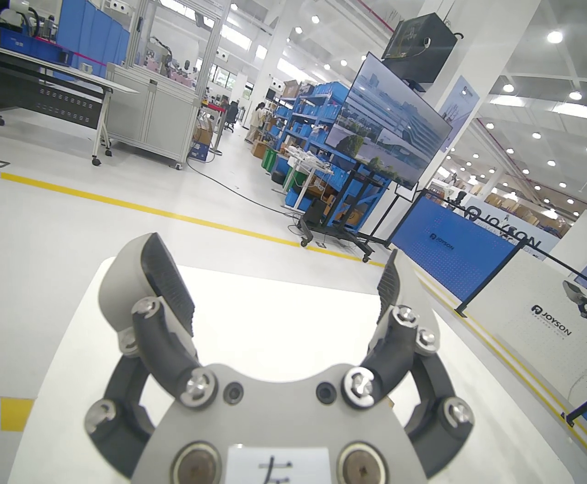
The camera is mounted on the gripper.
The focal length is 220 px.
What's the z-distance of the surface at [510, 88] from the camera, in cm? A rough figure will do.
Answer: 330 cm
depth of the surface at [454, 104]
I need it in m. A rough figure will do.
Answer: 2.74 m
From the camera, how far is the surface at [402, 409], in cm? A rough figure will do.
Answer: 37 cm
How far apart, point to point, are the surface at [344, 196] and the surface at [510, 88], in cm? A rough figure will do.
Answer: 371 cm
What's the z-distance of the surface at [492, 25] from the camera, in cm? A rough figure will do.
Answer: 227 cm
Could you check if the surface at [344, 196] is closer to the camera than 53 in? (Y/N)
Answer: N
